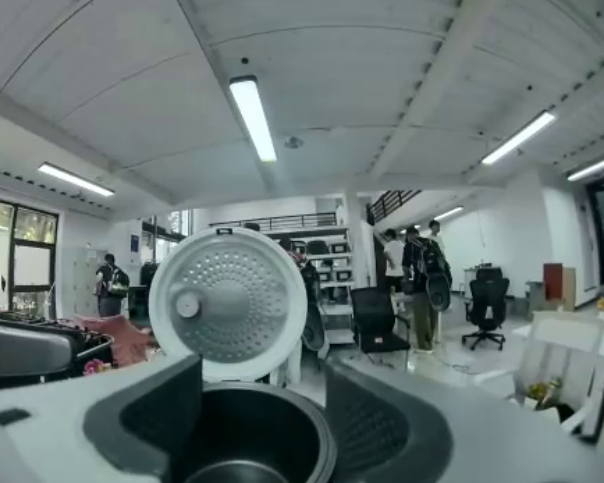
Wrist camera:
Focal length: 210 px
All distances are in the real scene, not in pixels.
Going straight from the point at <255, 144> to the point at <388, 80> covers 1.470 metres.
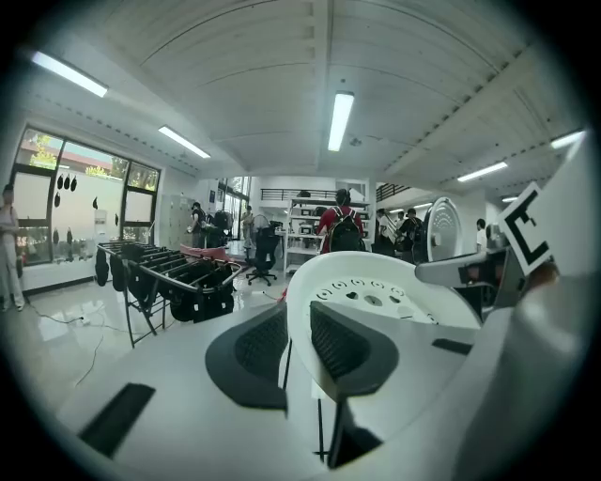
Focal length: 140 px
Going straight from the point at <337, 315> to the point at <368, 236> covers 3.533 metres.
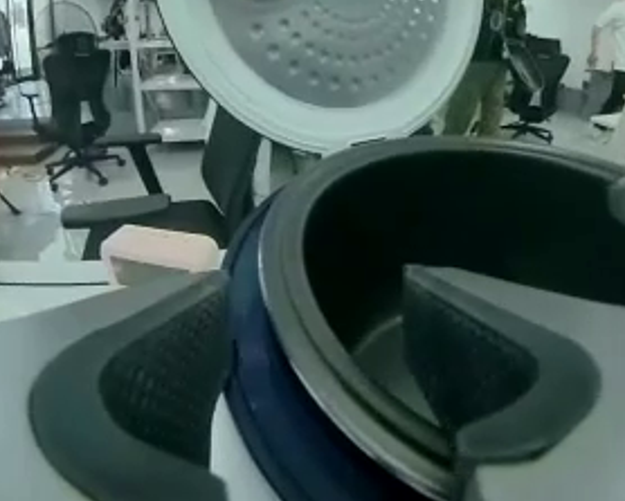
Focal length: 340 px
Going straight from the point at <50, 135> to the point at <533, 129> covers 4.395 metres.
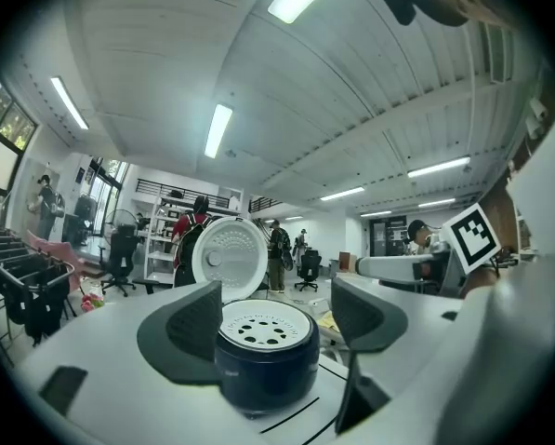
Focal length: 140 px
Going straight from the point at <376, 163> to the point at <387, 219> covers 3.176 metres.
